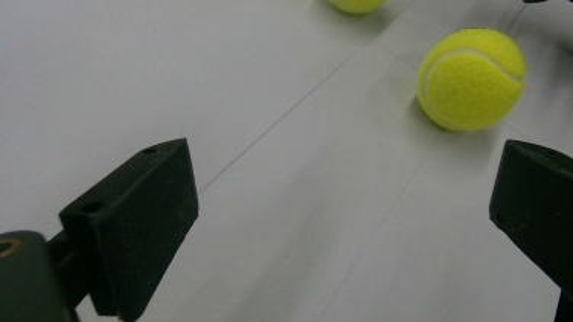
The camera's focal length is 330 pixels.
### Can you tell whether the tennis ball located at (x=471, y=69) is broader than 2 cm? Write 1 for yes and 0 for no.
1

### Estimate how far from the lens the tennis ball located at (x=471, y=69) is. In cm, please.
19.4

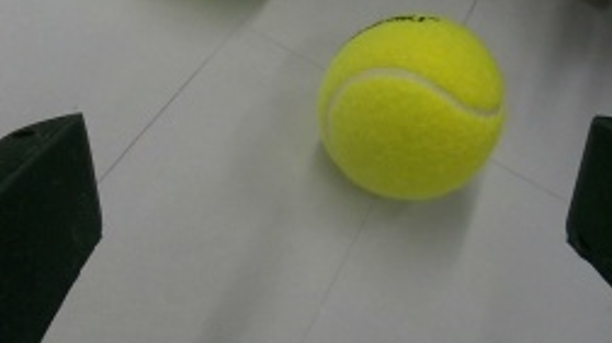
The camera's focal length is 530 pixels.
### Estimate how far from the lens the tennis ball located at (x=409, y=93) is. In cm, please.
16.4

